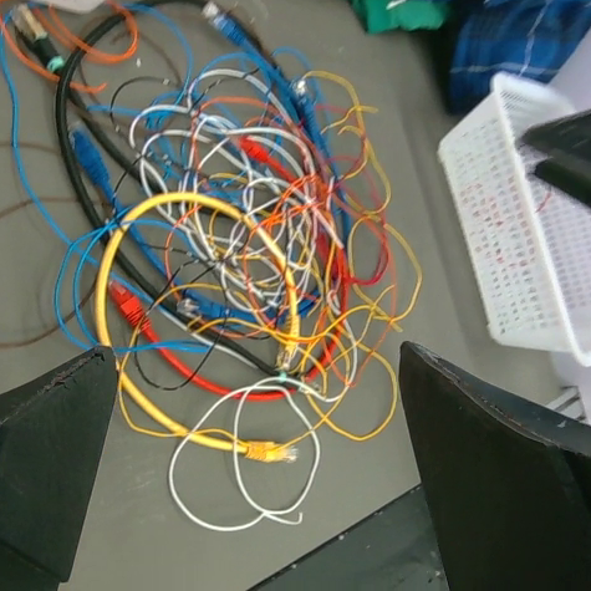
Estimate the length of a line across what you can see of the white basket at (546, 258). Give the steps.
Actual size ≈ 31.5 cm
Edge pixels: (492, 82), (575, 358)
Size in the image = √((575 - 492)² + (358 - 82)²) = 288 px
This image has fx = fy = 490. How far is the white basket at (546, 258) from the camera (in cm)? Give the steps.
Depth = focal length × actual size / size in the image = 490 × 31.5 / 288 = 53.6 cm
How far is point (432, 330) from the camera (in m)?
0.540
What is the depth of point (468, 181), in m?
0.601
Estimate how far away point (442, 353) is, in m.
0.542
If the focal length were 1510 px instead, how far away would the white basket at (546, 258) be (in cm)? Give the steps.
Depth = focal length × actual size / size in the image = 1510 × 31.5 / 288 = 165.2 cm
